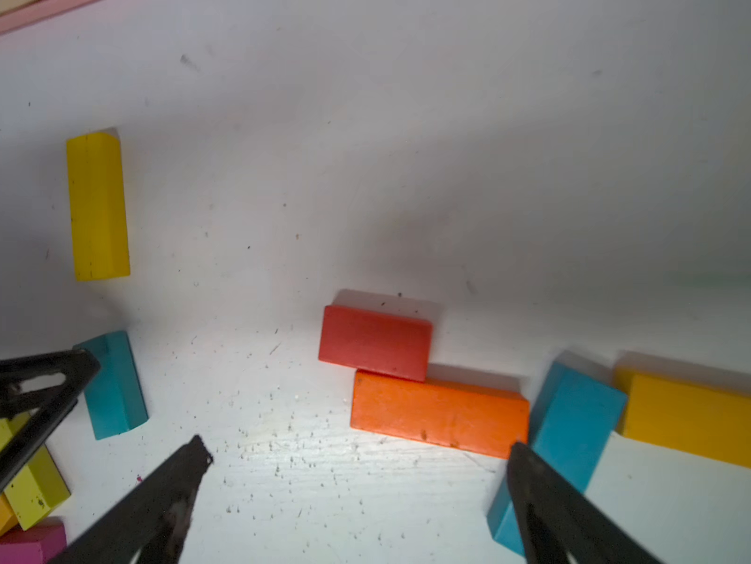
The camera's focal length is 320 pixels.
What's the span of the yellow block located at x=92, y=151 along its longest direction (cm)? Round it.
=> about 9 cm
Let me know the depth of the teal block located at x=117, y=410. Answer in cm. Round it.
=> about 20 cm
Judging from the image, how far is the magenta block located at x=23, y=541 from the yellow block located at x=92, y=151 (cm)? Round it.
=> about 26 cm
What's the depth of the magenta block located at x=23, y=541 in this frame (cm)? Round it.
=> about 22 cm
